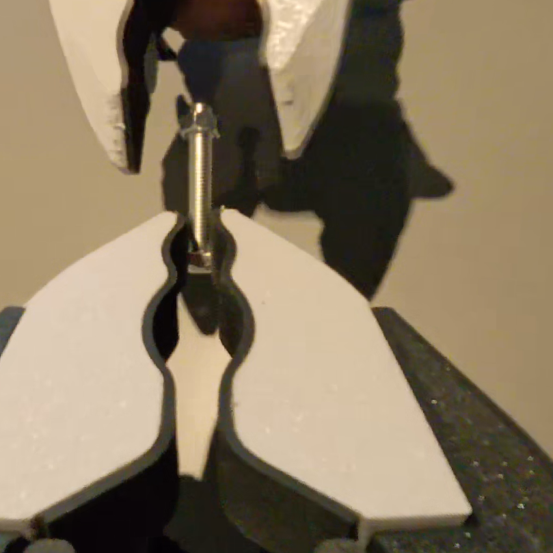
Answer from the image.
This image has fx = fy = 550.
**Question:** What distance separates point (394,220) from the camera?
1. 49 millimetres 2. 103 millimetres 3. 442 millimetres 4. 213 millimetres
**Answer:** 4

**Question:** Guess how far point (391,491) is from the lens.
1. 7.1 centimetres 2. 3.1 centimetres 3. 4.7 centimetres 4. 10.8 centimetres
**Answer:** 1

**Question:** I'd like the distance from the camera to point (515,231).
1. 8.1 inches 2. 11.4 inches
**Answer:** 1

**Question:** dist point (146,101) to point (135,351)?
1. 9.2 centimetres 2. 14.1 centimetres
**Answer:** 1

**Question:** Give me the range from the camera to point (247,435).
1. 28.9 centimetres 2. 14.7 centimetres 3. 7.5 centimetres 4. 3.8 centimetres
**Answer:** 3

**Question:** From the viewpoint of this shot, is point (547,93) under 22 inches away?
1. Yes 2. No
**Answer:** 1

